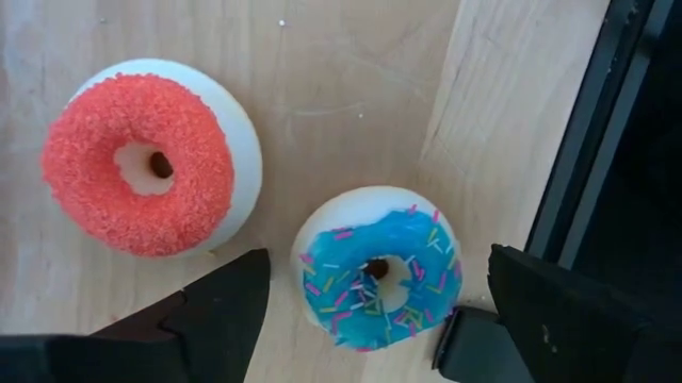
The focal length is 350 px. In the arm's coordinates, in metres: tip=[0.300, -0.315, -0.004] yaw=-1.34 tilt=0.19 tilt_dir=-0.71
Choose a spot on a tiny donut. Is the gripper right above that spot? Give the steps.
Tiny donut: pixel (377, 266)
Going straight down, the gripper lands at: (375, 254)
Gap right in the image ≈ -0.001 m
Gap up in the image ≈ -0.001 m
Image right, in the arm's axes = (cos(yaw), sin(yaw)) = (cos(-1.34), sin(-1.34)) = (0.229, -0.973)
Image up, in the arm's axes = (-sin(yaw), cos(yaw)) = (0.973, 0.229)
Move = gap right * image right + gap up * image up = -0.001 * (0.229, -0.973) + (-0.001) * (0.973, 0.229) = (-0.001, 0.001) m
Target = tip + move = (0.300, -0.315) + (-0.001, 0.001) = (0.299, -0.314) m
Distance to move = sqrt((-0.001)^2 + 0.001^2) = 0.001 m
Lined up (within 0.02 m)? 0.001 < 0.02, so yes
